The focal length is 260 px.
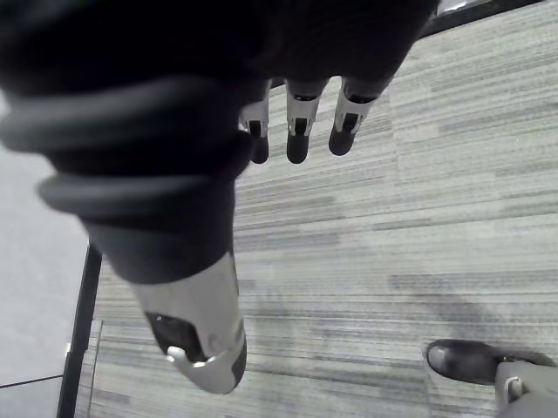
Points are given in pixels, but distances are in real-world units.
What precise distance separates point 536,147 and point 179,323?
2.535 ft

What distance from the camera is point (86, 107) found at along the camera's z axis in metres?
0.041

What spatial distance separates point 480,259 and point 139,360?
991 mm

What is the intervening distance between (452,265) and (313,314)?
324 mm

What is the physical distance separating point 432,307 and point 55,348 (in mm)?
1034

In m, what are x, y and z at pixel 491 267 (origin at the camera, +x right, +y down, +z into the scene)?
(0.440, 0.100, 0.521)

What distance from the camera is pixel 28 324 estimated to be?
0.742 metres

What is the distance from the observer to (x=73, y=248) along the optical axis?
876mm

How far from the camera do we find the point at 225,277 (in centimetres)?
6.7

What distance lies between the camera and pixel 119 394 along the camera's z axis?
844 millimetres

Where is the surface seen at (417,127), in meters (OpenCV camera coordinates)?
(0.371, -0.232, 0.668)

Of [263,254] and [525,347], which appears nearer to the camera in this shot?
[525,347]

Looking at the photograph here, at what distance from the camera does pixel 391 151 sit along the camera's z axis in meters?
0.679

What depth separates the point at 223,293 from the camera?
0.068m

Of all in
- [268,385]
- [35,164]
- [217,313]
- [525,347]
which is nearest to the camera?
[217,313]

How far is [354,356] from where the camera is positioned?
575 mm

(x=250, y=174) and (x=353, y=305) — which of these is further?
(x=250, y=174)

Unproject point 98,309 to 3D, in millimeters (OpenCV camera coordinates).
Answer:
(-606, 321, 916)

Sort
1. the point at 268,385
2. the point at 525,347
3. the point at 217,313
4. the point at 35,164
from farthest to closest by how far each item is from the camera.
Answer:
the point at 35,164 > the point at 268,385 > the point at 525,347 > the point at 217,313

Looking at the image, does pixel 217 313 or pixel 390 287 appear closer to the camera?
pixel 217 313

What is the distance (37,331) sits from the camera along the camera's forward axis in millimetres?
755

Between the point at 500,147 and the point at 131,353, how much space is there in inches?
46.99
